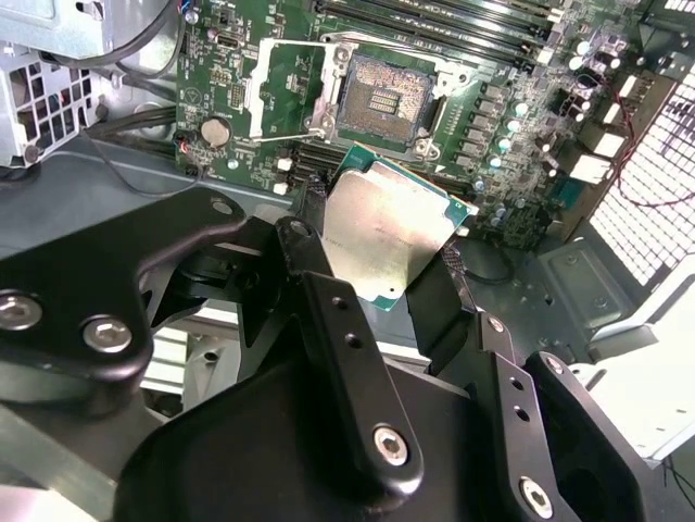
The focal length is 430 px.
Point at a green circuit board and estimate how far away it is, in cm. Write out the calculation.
Location: (467, 133)
Edges: (177, 124), (580, 124)
Size in the image = 580 − 177 = 403 px
Real size ≈ 29.2 cm
Distance = focal length × real size / size in the image = 430 × 29.2 / 403 = 31.2 cm
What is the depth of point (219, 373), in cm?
42.0
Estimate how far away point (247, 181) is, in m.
0.340
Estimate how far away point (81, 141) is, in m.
0.322
